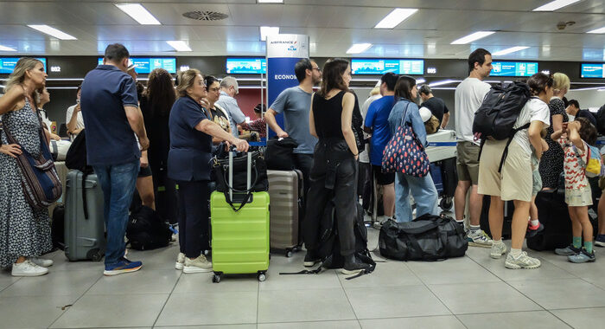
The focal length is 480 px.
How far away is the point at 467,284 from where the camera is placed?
10.5ft

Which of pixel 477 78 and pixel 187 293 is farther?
pixel 477 78

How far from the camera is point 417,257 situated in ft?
12.3

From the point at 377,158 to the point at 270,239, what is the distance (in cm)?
145

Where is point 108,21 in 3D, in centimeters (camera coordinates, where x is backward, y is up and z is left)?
(-875, 262, 356)

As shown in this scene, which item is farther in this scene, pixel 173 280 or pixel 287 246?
pixel 287 246

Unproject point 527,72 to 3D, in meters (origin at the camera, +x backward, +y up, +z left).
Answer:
(-13.24, 2.55, -6.24)

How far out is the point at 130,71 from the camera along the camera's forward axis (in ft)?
13.8

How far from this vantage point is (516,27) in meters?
9.40

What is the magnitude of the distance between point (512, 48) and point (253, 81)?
22.6 ft

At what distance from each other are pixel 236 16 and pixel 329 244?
616 centimetres

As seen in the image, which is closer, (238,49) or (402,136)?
(402,136)

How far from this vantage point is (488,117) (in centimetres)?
361

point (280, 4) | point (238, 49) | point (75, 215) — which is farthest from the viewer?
point (238, 49)

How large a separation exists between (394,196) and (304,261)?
181cm

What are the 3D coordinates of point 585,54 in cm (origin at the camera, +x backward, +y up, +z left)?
(-1287, 295, -763)

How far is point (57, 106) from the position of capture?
15.5m

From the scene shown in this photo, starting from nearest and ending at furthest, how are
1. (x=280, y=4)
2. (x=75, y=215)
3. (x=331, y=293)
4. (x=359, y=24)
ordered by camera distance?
(x=331, y=293) → (x=75, y=215) → (x=280, y=4) → (x=359, y=24)

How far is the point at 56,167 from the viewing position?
4.43 metres

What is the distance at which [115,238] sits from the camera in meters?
3.43

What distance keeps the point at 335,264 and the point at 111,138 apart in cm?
185

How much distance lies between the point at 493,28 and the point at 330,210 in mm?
7607

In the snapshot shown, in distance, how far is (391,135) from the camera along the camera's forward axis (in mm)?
4562
